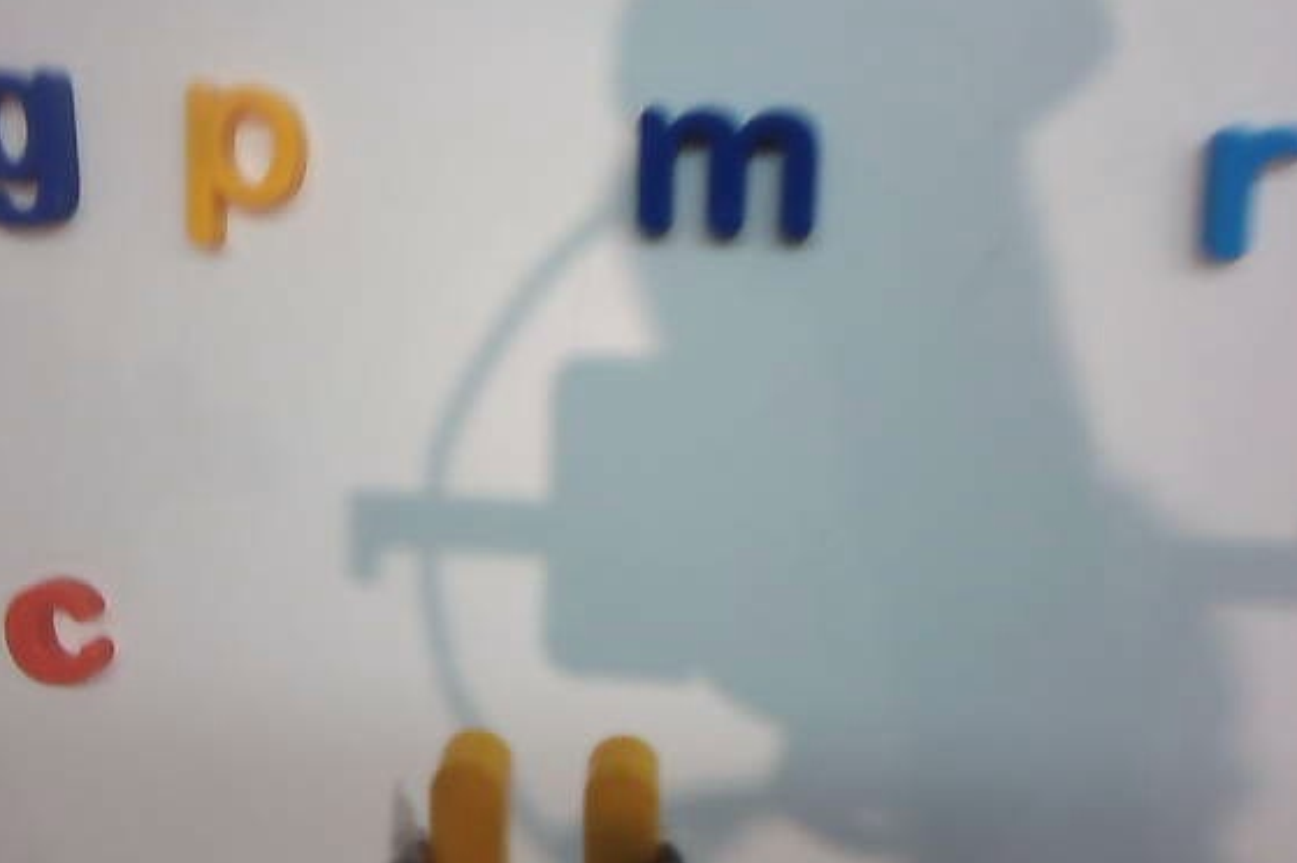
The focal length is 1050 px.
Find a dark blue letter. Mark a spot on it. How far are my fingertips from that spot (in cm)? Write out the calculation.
Where the fingertips would meet: pixel (536, 862), depth ≈ 9.6 cm
Dark blue letter: pixel (47, 163), depth ≈ 21.5 cm
Ahead = object depth - fingertip depth = 21.5 - 9.6 = 11.9 cm
Right of the fingertips ≈ -11.0 cm
Down from the fingertips ≈ -9.6 cm
Straight-line distance = sqrt(ahead^2 + right^2 + down^2) = sqrt(11.9^2 + (-11.0)^2 + (-9.6)^2) = 18.8 cm
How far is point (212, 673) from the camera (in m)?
0.233
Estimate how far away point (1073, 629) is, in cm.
20.3
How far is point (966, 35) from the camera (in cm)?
18.9
